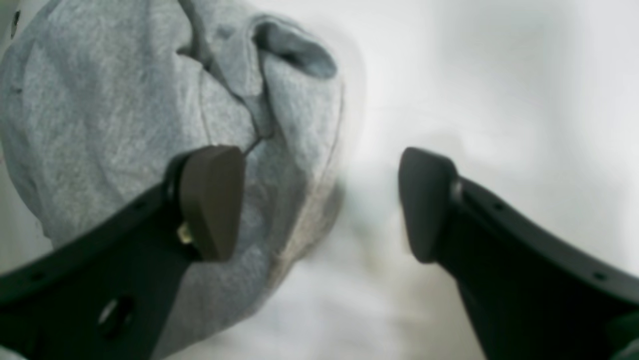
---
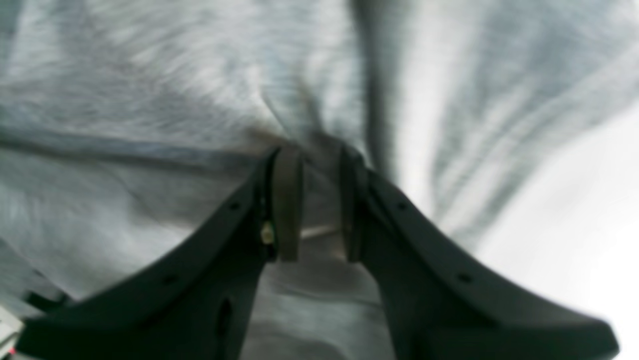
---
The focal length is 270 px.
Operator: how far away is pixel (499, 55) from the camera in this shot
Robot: Approx. 11.8 centimetres.
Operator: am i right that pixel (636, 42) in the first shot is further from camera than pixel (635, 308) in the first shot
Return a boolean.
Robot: True
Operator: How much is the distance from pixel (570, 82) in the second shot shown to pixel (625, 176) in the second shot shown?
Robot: Approx. 5.6 centimetres.
